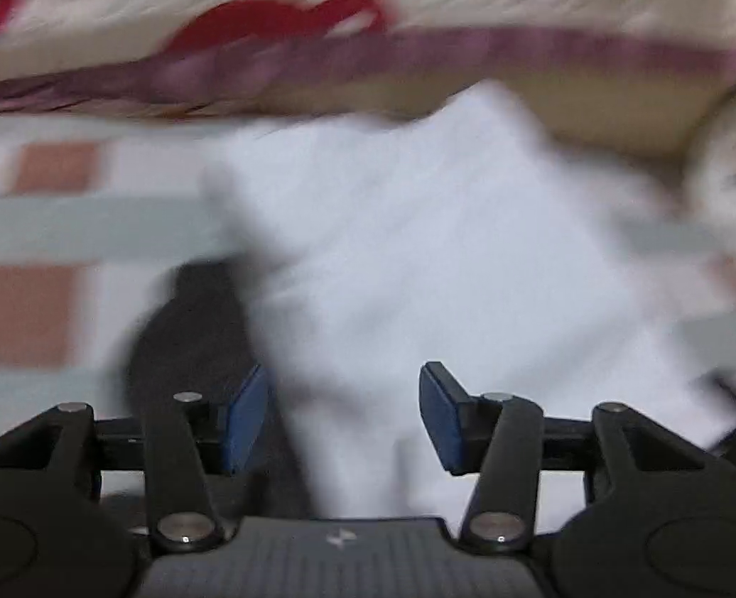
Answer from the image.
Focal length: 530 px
From where this photo was taken, how far away is the spot at pixel (219, 224)?
Answer: The depth is 31.6 cm.
Estimate depth: the spot at pixel (149, 213).
Answer: About 30.6 cm.
How much distance lies between the spot at pixel (554, 74) and the spot at pixel (149, 213), point to point?
Answer: 39.5 cm
distance camera the spot at pixel (40, 143)
Answer: 32.0 cm.
Estimate depth: the spot at pixel (554, 74).
Answer: Estimated at 46.7 cm.
distance from camera to the spot at pixel (658, 113)?
Answer: Approximately 54.7 cm.
